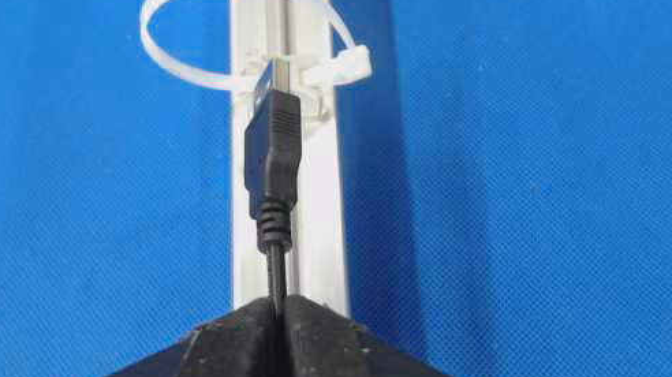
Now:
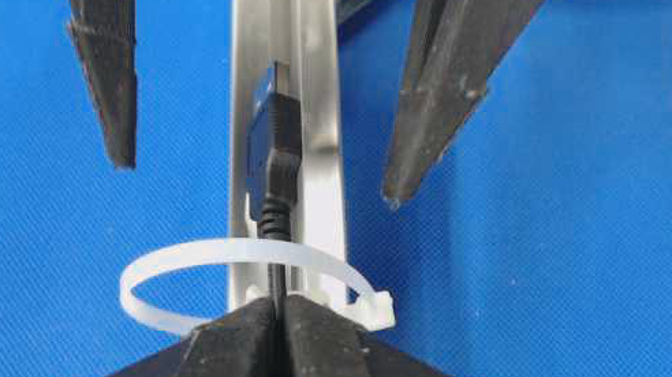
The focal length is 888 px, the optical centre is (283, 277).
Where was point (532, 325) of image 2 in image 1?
[496, 102]
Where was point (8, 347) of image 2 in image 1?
[49, 132]
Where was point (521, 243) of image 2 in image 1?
[486, 37]
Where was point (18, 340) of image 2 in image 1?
[57, 127]
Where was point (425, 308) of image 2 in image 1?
[404, 91]
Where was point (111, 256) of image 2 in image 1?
[132, 58]
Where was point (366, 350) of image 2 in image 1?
on the gripper
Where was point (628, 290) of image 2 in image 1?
[580, 72]
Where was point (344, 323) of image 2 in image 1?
on the gripper
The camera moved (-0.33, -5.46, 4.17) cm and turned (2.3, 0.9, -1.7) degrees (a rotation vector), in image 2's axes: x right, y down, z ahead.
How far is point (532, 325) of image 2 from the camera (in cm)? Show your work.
Match in image 1: (496, 102)
Lens distortion: small
Without the rotation = (496, 102) rotated by (-2.3, -0.9, 1.7) degrees = (484, 145)
Disparity in y = 145 - 325 = -180 px
Pixels from centre = 145 - 277 = -132 px
Depth = (focal length * move down - pixels from centre * move ahead) / disparity = (888 * (-5.46) - (-132) * 4.17) / (-180) = (-4848.48 - (-550.44)) / (-180) = -4298.04 / (-180) = 23.9 cm
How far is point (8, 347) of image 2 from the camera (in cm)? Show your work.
Match in image 1: (49, 132)
Lens distortion: small
Without the rotation = (49, 132) rotated by (-2.3, -0.9, 1.7) degrees = (39, 161)
Disparity in y = 161 - 347 = -186 px
Pixels from centre = 161 - 277 = -116 px
Depth = (focal length * move down - pixels from centre * move ahead) / disparity = (888 * (-5.46) - (-116) * 4.17) / (-186) = (-4848.48 - (-483.72)) / (-186) = -4364.76 / (-186) = 23.5 cm
